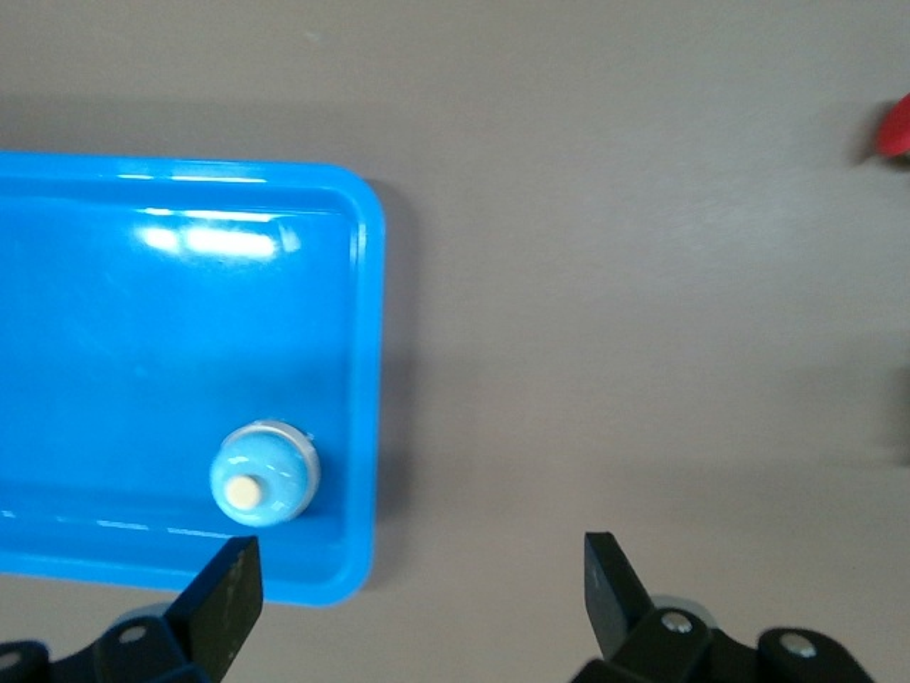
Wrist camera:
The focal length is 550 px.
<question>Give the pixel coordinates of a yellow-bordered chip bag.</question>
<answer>The camera can't see the yellow-bordered chip bag from here.</answer>
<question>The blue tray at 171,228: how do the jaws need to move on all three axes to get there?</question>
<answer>17 centimetres to the left, then 11 centimetres up, then 20 centimetres forward</answer>
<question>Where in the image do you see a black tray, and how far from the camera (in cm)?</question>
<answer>I don't see any black tray in this image.</answer>
